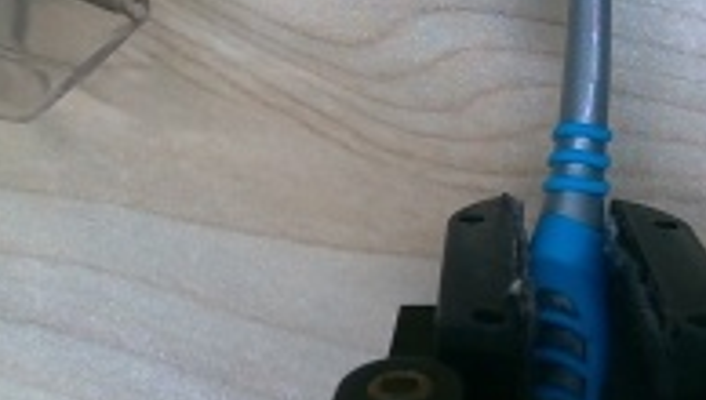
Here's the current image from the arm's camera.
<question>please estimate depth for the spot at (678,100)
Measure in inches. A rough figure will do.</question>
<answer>5 inches</answer>
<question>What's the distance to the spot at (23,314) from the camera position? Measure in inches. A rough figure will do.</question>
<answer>5 inches</answer>
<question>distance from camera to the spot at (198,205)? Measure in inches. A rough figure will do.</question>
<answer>5 inches</answer>
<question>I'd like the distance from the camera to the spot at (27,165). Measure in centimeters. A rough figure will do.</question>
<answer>14 centimeters</answer>
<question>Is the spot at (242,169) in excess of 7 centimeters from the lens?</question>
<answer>yes</answer>
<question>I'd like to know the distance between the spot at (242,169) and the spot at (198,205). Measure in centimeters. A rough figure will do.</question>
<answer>1 centimeter</answer>
